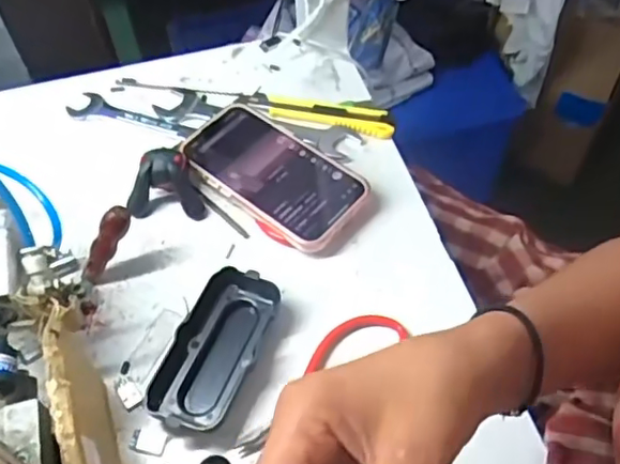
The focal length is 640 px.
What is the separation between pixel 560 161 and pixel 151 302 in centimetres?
99.9

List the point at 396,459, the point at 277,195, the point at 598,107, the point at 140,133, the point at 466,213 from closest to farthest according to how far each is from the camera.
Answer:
the point at 396,459 < the point at 277,195 < the point at 140,133 < the point at 466,213 < the point at 598,107

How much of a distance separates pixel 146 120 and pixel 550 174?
3.058ft

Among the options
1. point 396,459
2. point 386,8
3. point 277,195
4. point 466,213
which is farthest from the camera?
point 386,8

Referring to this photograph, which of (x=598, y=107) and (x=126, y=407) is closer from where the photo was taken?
(x=126, y=407)

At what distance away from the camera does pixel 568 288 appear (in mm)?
358

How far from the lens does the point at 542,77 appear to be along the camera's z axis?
1.078m

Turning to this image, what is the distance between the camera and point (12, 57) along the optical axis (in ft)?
5.235

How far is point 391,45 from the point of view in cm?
99.5

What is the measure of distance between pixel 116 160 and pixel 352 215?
0.733ft

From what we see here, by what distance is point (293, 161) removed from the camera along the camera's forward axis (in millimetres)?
503

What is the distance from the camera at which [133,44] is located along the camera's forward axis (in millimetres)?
838

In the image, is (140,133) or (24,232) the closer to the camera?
(24,232)

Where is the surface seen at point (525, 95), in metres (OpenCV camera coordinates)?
(0.380, -0.241, 1.122)

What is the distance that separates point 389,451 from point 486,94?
988 millimetres

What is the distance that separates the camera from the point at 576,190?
1.285 metres

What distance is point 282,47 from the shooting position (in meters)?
0.600

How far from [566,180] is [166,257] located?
1.006m

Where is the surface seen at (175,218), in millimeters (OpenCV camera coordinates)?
(-104, -10, 495)

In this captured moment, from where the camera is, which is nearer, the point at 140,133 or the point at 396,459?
the point at 396,459

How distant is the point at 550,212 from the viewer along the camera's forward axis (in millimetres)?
1296

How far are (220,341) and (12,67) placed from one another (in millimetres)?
1415

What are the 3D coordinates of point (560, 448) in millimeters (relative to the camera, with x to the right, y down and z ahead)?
(148, 128, 376)
